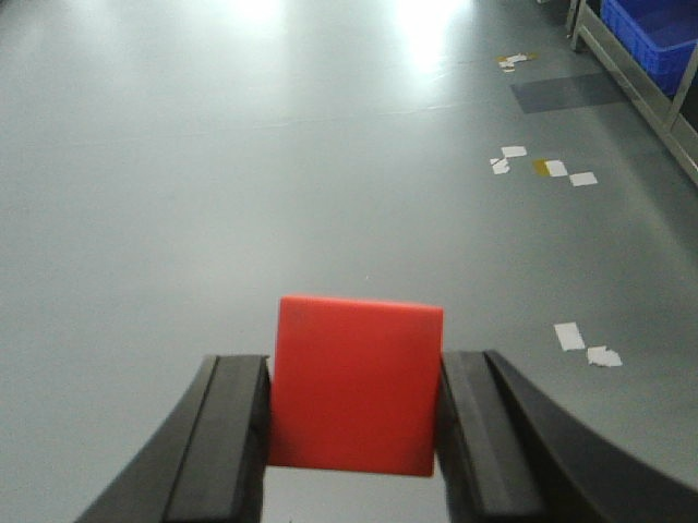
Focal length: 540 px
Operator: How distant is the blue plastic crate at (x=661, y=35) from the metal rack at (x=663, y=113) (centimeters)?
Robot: 37.6
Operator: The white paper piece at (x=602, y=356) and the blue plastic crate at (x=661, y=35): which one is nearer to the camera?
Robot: white paper piece
